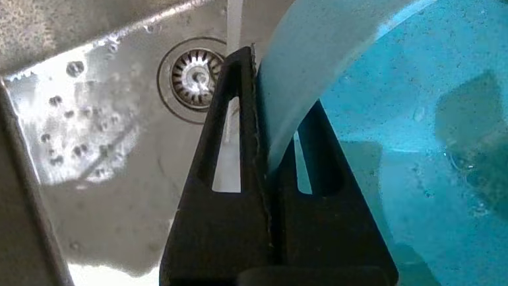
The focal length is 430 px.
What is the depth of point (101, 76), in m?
0.550
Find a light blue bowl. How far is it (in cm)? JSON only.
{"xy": [455, 37], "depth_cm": 14.1}
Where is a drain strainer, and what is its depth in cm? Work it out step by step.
Location: (191, 64)
Edge pixels: (174, 114), (200, 37)
Apparent span = sqrt((200 - 174)^2 + (114 - 37)^2) = 81 px
True span ≈ 11.0 cm
Depth = focal length * true span / apparent span = 430 * 11.0 / 81 = 58.4 cm
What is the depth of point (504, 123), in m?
0.150
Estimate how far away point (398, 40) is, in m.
0.142
